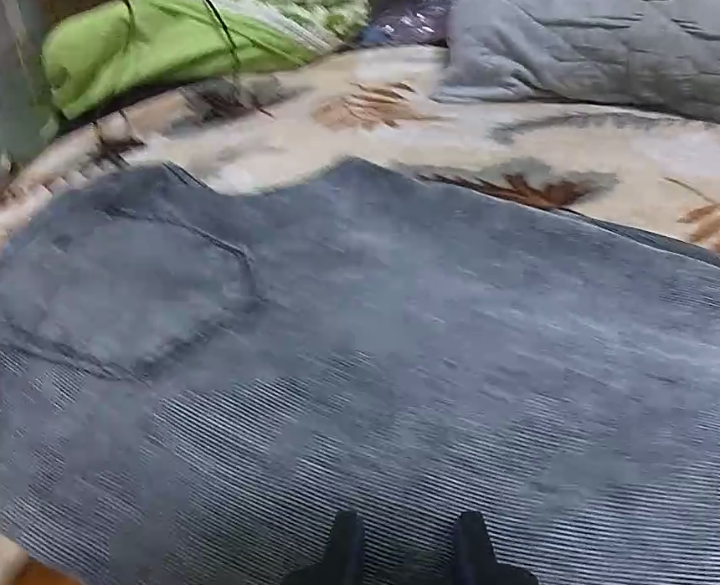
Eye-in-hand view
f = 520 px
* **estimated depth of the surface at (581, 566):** 10.6 centimeters
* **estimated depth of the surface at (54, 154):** 52.0 centimeters
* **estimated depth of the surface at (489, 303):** 19.5 centimeters
